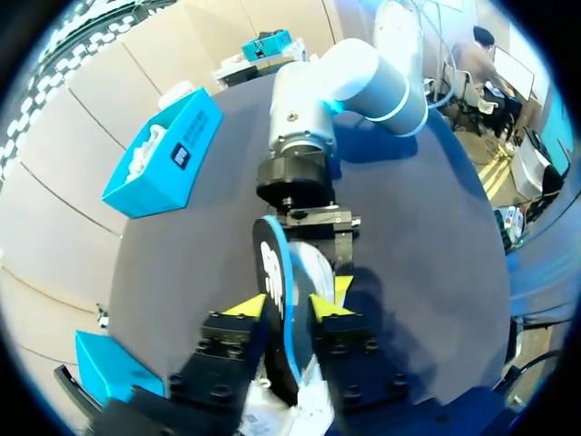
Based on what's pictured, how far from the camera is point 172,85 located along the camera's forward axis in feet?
4.92

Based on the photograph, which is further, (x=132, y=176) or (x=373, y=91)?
(x=132, y=176)

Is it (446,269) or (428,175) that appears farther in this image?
(428,175)

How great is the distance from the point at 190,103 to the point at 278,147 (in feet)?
1.23

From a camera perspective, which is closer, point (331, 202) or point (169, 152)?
point (331, 202)

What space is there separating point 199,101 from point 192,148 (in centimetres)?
16.1

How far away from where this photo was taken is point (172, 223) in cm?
39.6

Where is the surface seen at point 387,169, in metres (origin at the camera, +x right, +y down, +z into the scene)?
(0.172, -0.093, 0.298)

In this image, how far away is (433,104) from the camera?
31.2cm

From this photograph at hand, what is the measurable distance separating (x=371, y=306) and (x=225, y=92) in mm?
935

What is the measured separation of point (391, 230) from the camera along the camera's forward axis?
25.3 centimetres

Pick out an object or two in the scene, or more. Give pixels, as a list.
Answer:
- insole [273,263]

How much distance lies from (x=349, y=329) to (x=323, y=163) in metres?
0.17

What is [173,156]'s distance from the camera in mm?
363

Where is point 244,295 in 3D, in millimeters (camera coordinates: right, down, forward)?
(-68, 112, 275)

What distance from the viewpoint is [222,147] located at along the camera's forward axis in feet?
1.52

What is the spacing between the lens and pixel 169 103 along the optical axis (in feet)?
5.02

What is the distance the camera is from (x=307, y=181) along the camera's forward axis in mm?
166
